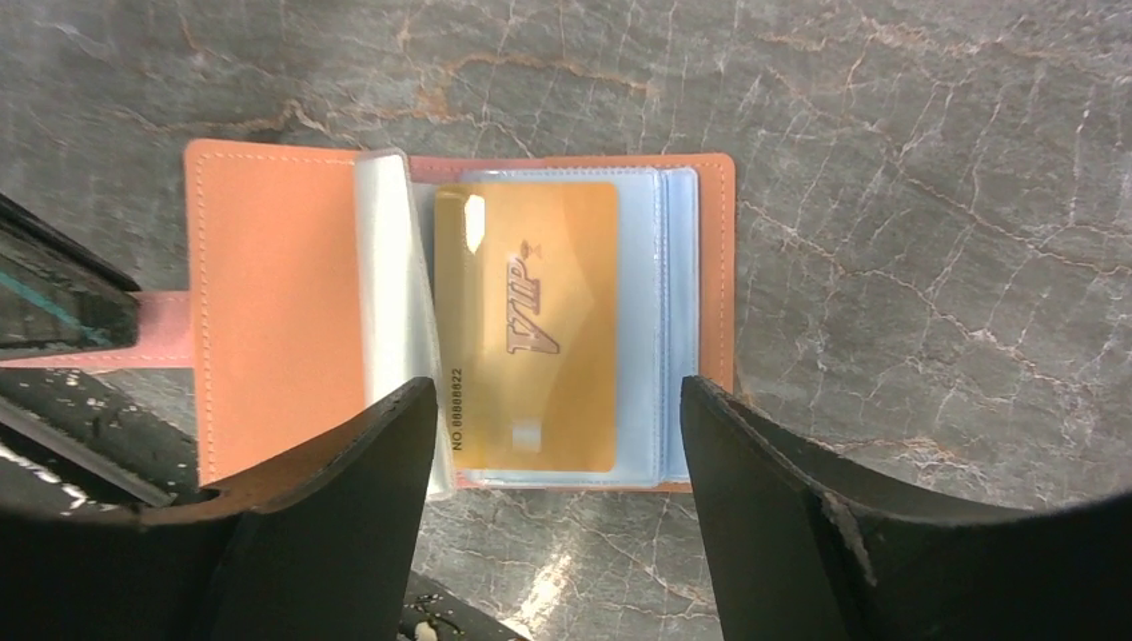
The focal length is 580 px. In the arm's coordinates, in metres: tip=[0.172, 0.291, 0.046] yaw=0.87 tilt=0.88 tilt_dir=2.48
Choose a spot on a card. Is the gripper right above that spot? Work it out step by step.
Card: pixel (534, 327)
Where the gripper would land: (561, 382)
Error right in the image: about -0.008 m
Error up in the image: about 0.016 m
Image right, in the arm's axes = (cos(yaw), sin(yaw)) = (cos(0.87), sin(0.87)) = (0.645, 0.764)
Image up, in the arm's axes = (-sin(yaw), cos(yaw)) = (-0.764, 0.645)
Move = error right * image right + error up * image up = -0.008 * (0.645, 0.764) + 0.016 * (-0.764, 0.645) = (-0.017, 0.004) m
Target = tip + move = (0.172, 0.291) + (-0.017, 0.004) = (0.155, 0.295) m
Length of the move = sqrt((-0.017)^2 + 0.004^2) = 0.017 m
Lined up (within 0.02 m)? 0.017 < 0.02, so yes
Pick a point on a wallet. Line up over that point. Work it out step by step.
Wallet: pixel (274, 334)
Where the gripper would land: (561, 382)
Error right in the image: about -0.081 m
Error up in the image: about 0.014 m
Image right, in the arm's axes = (cos(yaw), sin(yaw)) = (cos(0.87), sin(0.87)) = (0.645, 0.764)
Image up, in the arm's axes = (-sin(yaw), cos(yaw)) = (-0.764, 0.645)
Move = error right * image right + error up * image up = -0.081 * (0.645, 0.764) + 0.014 * (-0.764, 0.645) = (-0.063, -0.053) m
Target = tip + move = (0.172, 0.291) + (-0.063, -0.053) = (0.109, 0.238) m
Length of the move = sqrt((-0.063)^2 + (-0.053)^2) = 0.082 m
Lined up to begin with (within 0.02 m)? 0.082 >= 0.02, so no
